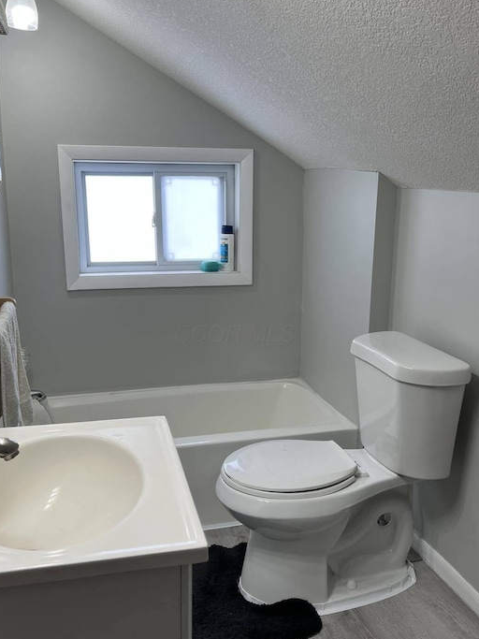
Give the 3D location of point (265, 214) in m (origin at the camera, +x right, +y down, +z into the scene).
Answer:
(0.13, -0.54, 3.04)

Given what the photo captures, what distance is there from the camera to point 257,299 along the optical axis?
10.3 ft

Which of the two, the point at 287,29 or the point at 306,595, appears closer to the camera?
the point at 287,29

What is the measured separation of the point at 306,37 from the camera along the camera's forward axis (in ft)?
4.93

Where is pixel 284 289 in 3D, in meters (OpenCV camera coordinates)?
(0.24, -0.16, 3.15)

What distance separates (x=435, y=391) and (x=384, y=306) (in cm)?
64

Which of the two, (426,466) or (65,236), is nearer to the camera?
(426,466)

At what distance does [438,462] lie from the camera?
1975 mm

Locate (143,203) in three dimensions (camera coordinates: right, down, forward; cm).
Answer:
(-49, -60, 304)

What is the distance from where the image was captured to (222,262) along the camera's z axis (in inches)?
122

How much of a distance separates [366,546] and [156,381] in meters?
1.41

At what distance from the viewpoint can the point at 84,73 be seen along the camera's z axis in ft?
8.92

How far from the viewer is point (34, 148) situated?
272cm

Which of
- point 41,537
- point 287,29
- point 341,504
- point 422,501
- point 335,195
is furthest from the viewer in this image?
point 335,195

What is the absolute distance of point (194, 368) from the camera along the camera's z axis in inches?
124

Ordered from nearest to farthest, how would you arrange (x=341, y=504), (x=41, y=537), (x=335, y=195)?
(x=41, y=537) → (x=341, y=504) → (x=335, y=195)

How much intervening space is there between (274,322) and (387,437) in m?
1.25

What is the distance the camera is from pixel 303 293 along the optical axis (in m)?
3.16

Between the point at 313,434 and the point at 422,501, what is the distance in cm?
51

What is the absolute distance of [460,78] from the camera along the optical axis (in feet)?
4.17

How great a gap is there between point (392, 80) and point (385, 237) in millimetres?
980

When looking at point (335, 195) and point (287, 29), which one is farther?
point (335, 195)

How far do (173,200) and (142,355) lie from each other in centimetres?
82
